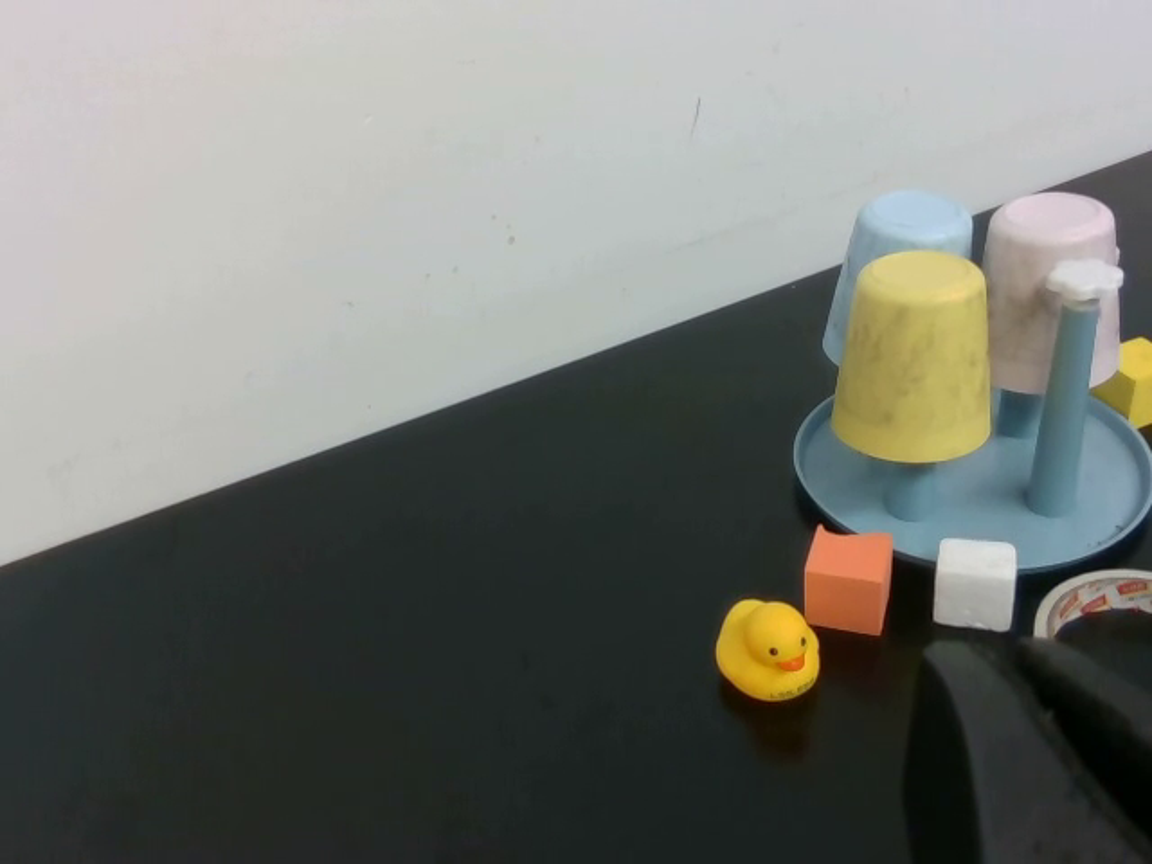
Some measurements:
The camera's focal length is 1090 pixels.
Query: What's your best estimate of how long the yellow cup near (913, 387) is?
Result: I'd guess 108 mm.
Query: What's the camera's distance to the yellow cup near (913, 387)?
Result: Estimated at 558 mm.
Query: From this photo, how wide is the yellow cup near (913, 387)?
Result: I'd say 71 mm.
